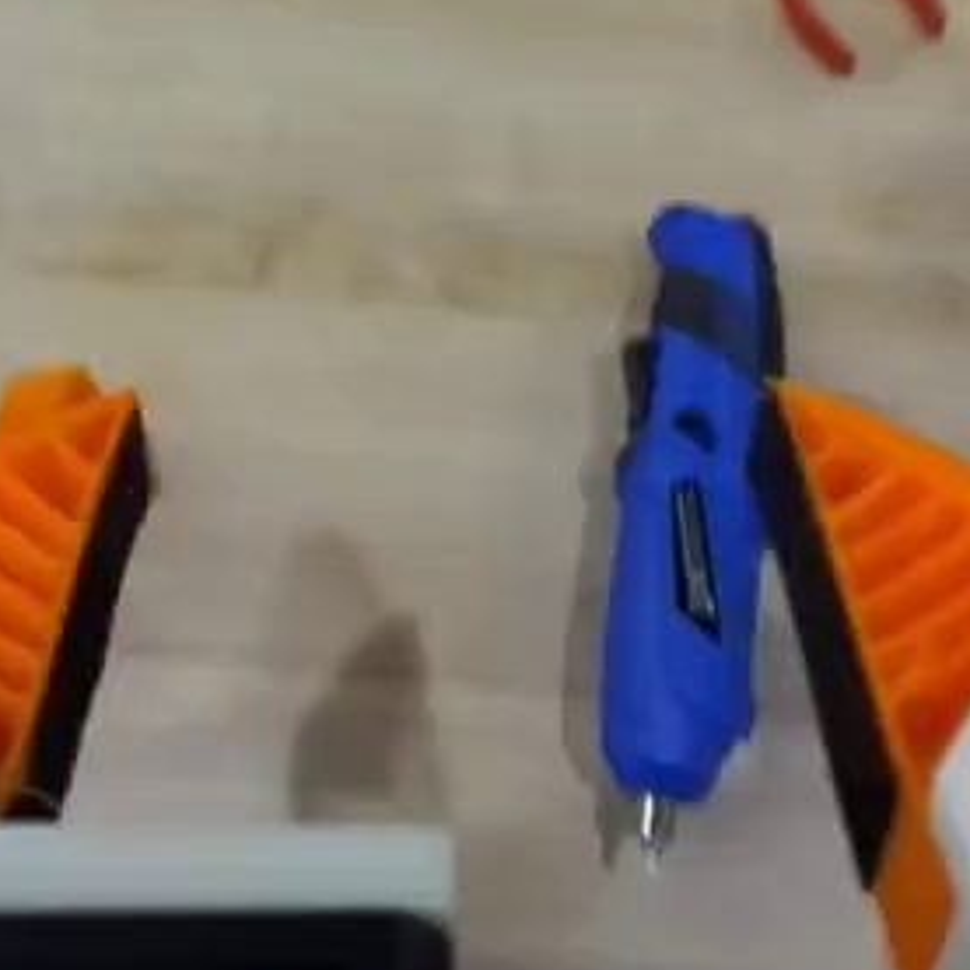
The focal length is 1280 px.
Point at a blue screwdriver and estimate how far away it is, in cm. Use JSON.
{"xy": [705, 355], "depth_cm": 42.9}
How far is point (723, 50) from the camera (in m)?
0.525
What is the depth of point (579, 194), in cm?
49.6
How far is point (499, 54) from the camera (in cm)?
52.2
